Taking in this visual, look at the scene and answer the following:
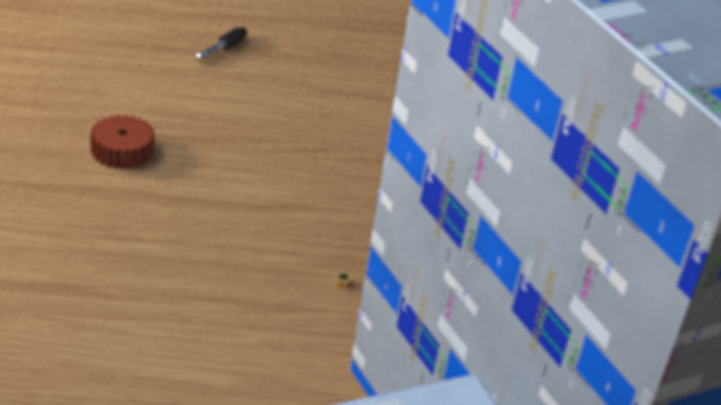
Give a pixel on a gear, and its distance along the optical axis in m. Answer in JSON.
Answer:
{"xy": [123, 142], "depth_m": 0.903}

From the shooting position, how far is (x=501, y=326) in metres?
0.63

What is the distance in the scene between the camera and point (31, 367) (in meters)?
0.75

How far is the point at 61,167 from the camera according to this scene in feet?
2.95

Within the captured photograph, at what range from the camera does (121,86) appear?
38.65 inches

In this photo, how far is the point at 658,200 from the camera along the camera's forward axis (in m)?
0.52

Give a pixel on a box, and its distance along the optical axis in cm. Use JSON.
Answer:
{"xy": [599, 223], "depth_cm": 55.0}
